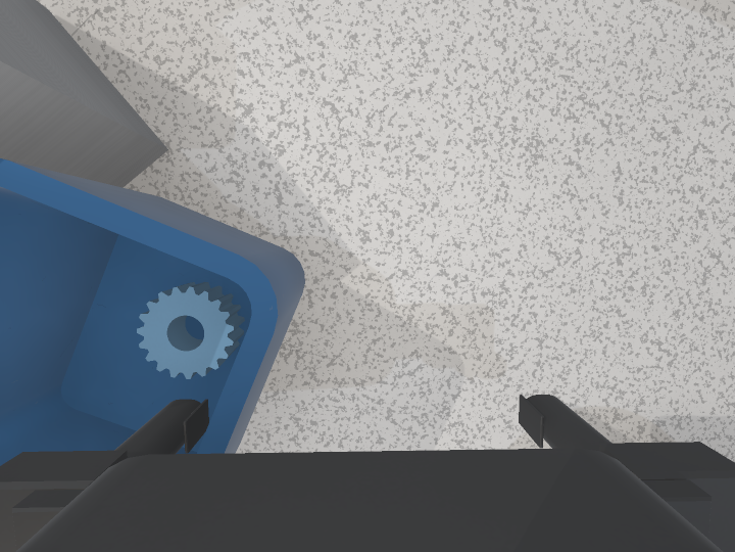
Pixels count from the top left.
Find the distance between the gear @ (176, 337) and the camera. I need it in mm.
approx. 132 millimeters
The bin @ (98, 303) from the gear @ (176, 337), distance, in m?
approx. 0.034 meters
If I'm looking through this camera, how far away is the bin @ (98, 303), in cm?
approx. 13.9 centimeters
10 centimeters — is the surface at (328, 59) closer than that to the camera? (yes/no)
no
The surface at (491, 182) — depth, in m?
approx. 0.148 meters
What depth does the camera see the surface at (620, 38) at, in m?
approx. 0.146 meters
